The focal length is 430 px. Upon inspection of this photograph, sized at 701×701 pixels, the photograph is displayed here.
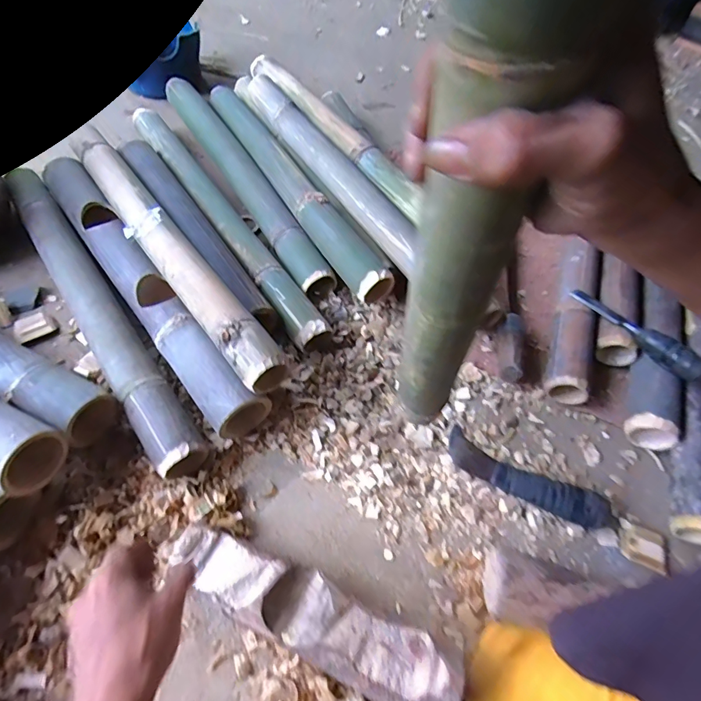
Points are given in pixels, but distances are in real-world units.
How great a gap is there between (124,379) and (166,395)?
5.4cm

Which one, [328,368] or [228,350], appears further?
[328,368]

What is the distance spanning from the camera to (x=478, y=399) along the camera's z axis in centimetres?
62.6

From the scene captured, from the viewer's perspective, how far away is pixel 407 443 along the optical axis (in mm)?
583

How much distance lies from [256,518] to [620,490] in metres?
0.47

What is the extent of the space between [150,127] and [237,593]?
819mm

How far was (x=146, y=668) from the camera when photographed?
0.25 metres

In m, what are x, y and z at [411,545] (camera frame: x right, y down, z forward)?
(0.074, 0.234, 0.519)

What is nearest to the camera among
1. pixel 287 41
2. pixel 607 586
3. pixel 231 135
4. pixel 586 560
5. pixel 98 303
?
pixel 607 586

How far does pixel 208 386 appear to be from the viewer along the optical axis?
1.726 ft

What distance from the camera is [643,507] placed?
55.5cm

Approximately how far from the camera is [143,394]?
0.52 m

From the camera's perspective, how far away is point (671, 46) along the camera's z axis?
1250 millimetres

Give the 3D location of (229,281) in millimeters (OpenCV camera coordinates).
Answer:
(-168, -97, 603)

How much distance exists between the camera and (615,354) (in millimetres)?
634

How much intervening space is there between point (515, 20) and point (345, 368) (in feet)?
1.73

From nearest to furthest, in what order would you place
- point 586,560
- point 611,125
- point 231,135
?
point 611,125 < point 586,560 < point 231,135

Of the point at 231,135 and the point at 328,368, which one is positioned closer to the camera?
the point at 328,368

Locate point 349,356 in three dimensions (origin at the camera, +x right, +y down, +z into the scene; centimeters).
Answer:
(-0.1, 0.8, 63.7)

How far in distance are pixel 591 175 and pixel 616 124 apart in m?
0.01

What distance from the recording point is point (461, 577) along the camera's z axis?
1.645 feet

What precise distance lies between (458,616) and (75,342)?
61.8cm

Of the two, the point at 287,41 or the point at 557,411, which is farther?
the point at 287,41
